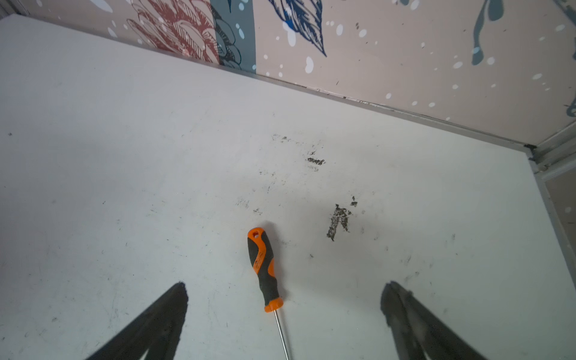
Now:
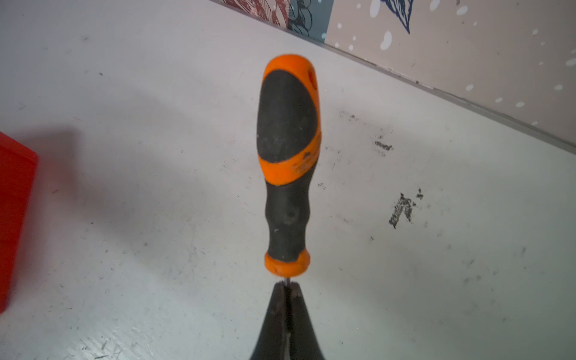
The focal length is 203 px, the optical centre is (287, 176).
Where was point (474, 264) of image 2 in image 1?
[412, 261]
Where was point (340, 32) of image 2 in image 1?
[267, 62]
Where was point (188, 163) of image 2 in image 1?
[111, 213]
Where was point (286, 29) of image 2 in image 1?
[219, 65]
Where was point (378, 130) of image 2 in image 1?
[310, 146]
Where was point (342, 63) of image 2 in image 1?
[272, 89]
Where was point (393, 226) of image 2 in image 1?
[331, 238]
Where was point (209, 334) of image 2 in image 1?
out of view
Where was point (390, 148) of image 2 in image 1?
[322, 162]
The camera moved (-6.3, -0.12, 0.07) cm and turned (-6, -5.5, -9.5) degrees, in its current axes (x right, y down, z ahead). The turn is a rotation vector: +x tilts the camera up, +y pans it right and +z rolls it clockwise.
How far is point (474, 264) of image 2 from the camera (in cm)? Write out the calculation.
Match in image 1: (412, 261)
Lens distortion: small
Corrected for the turn = (412, 261) rotated by (6, 5.5, 9.5) degrees = (419, 263)
Shift in x = 419 − 474 = -55 px
Pixels from centre = 419 − 287 = 132 px
Depth = (focal length × move right − pixels from centre × move ahead) ÷ shift = (203 × (-6.3) − 132 × 0.07) ÷ (-55) = (-1278.9 − 9.24) ÷ (-55) = -1288.14 ÷ (-55) = 23.4 cm
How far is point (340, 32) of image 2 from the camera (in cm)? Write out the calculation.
Match in image 1: (267, 62)
Lens distortion: small, but non-square pixels can throw off triangulation
Depth ≈ 39.2 cm
